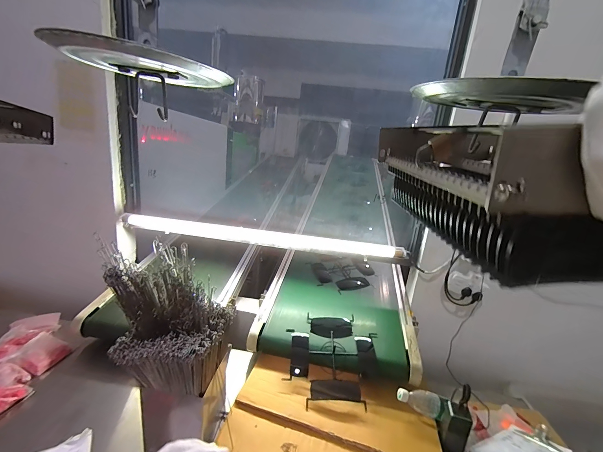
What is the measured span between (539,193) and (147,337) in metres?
0.725

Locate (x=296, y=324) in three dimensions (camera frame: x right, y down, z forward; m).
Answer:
(-0.017, 0.364, 1.003)

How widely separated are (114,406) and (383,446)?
0.770m

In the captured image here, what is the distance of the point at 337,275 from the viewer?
1269 millimetres

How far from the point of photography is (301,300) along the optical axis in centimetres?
110.7

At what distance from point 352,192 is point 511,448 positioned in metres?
1.821

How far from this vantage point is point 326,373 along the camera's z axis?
89.9cm

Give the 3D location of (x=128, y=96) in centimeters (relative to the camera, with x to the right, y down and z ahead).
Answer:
(-70.8, -53.1, 111.1)

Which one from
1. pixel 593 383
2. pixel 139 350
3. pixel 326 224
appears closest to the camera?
pixel 139 350

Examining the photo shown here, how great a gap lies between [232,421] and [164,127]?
5.439ft

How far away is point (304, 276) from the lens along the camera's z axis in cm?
124.1

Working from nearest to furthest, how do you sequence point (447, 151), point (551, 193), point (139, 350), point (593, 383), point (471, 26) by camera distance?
1. point (551, 193)
2. point (447, 151)
3. point (139, 350)
4. point (471, 26)
5. point (593, 383)

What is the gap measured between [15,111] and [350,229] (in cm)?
194.9

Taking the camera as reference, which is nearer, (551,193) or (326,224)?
(551,193)

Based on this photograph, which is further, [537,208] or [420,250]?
[420,250]

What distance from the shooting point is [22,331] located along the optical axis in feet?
3.087

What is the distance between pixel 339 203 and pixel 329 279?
43.25 inches

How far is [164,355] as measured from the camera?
1.847 feet

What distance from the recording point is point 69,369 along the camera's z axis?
0.909 m

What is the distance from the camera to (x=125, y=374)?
39.25 inches

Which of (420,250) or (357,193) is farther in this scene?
(357,193)

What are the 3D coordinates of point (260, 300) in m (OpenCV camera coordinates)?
(-0.166, 0.303, 1.104)

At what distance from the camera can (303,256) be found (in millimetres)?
1355
